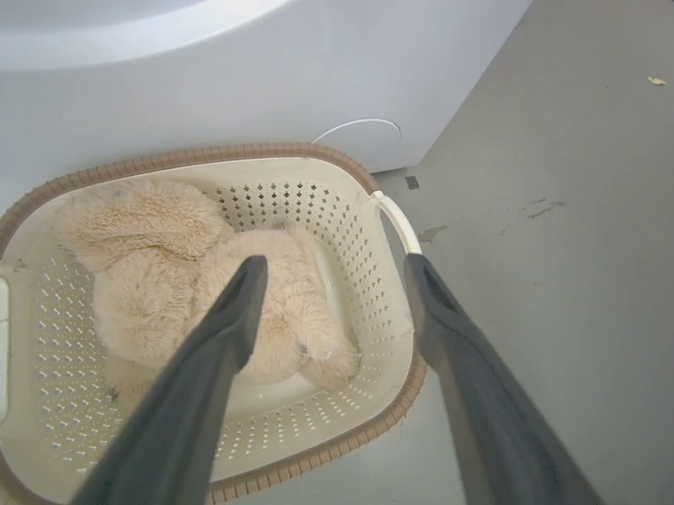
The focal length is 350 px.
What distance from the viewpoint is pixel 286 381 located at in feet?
1.226

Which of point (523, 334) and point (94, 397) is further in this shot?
point (523, 334)

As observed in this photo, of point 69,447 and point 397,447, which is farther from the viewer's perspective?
point 397,447

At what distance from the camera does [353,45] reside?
0.764 feet

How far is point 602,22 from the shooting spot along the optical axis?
0.667 m

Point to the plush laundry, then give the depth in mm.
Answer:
(142,295), 278 mm

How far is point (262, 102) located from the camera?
0.868ft

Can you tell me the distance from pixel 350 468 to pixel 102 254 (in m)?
0.316

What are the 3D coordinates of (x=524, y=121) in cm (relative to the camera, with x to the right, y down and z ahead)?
(31.3, -21.9, 55.1)

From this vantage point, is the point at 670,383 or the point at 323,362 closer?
the point at 323,362

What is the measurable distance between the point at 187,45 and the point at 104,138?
0.357ft

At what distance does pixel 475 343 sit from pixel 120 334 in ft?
0.966

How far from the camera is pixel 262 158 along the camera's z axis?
297 millimetres

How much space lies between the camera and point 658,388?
1.392 ft

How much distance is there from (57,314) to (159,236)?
0.354 ft

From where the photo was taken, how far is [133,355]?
0.289m

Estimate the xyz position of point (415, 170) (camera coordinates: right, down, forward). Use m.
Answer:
(0.113, -0.119, 0.491)

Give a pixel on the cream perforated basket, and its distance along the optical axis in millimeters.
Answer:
(350, 211), 326 millimeters

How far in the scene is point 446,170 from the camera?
19.66 inches
